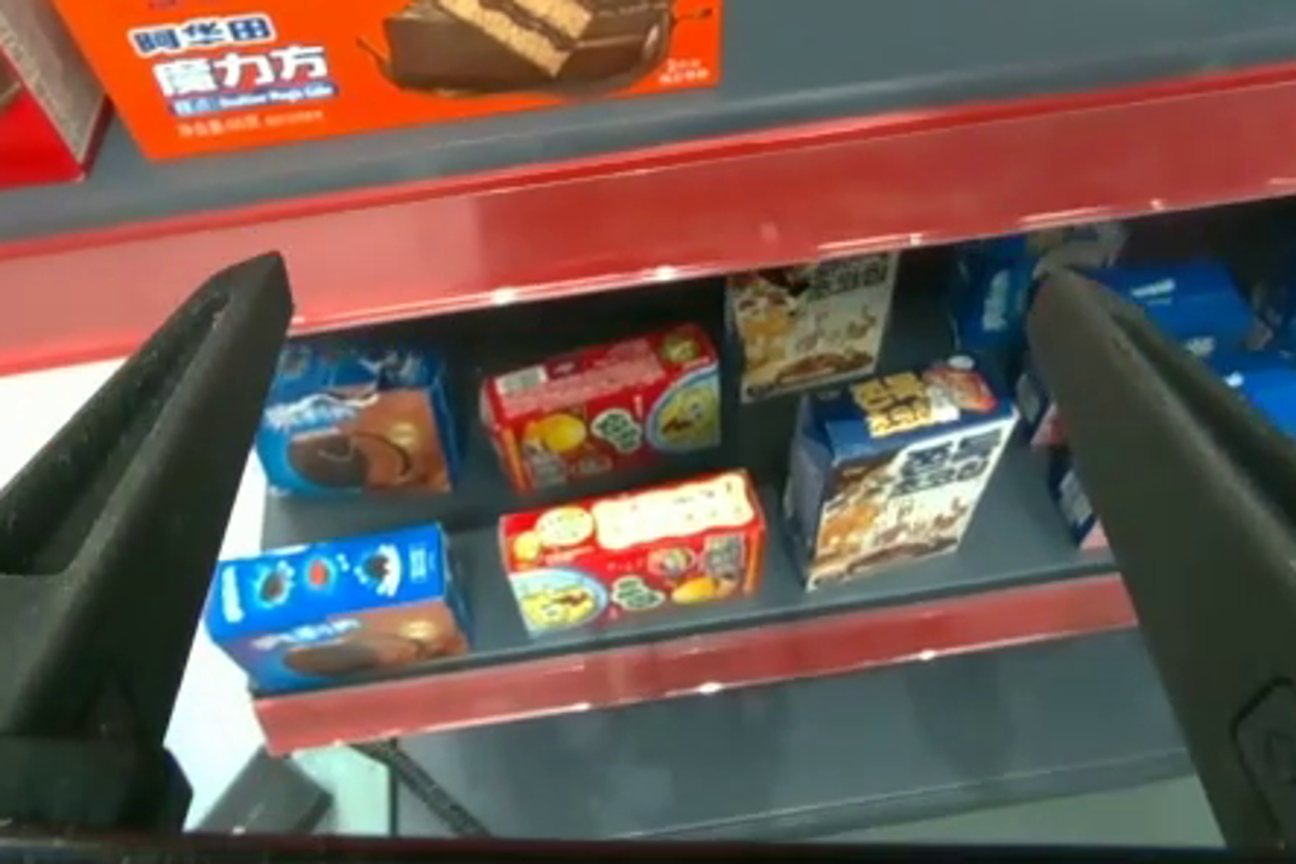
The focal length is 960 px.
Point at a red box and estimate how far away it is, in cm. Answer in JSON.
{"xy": [605, 407], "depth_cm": 56.2}
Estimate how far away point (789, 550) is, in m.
0.560
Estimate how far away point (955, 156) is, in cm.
26.1
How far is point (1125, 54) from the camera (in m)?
0.263
